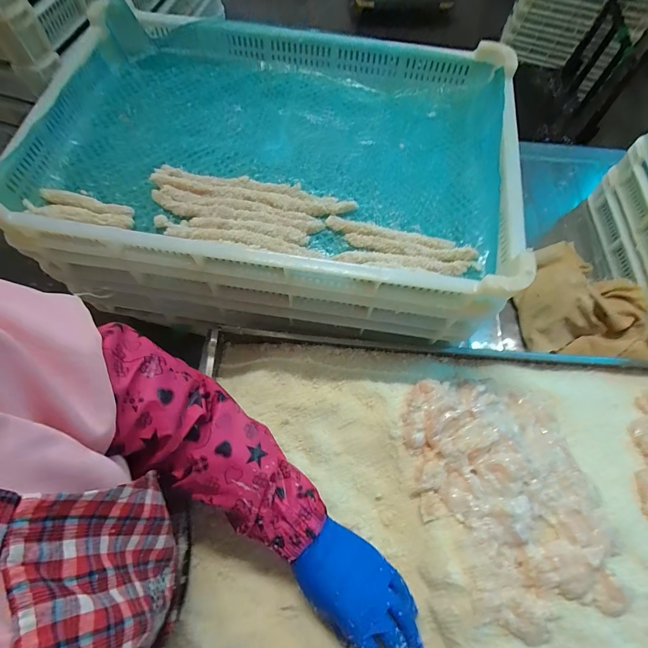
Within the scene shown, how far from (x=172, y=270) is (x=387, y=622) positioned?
417 mm

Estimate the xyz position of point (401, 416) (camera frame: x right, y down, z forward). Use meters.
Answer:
(0.091, 0.111, 0.418)

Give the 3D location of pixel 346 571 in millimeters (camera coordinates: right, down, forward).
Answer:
(20, 224, 307)

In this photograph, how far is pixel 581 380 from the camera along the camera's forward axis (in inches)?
19.29

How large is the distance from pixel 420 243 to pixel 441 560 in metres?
0.332

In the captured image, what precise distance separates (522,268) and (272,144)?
0.341 meters

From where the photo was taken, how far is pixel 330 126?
1.656 feet

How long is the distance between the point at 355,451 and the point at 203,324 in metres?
0.303

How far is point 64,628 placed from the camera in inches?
6.24

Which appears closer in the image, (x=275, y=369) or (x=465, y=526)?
(x=465, y=526)

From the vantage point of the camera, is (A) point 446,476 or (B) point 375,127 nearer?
(A) point 446,476

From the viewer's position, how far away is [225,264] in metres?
0.398

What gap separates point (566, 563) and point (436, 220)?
382 mm

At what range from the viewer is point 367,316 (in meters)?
0.447

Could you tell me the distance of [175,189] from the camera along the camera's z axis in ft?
1.416

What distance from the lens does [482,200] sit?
1.476 feet

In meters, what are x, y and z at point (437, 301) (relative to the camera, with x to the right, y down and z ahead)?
(0.124, -0.024, 0.394)

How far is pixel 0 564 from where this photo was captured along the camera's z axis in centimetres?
15.1

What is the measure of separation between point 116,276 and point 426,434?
42.6 centimetres

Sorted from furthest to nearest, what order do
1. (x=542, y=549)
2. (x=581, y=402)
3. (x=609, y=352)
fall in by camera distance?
(x=609, y=352), (x=581, y=402), (x=542, y=549)

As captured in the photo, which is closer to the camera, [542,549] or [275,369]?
[542,549]

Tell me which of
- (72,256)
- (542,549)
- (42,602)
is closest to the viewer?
(42,602)

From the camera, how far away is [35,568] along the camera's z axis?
164mm
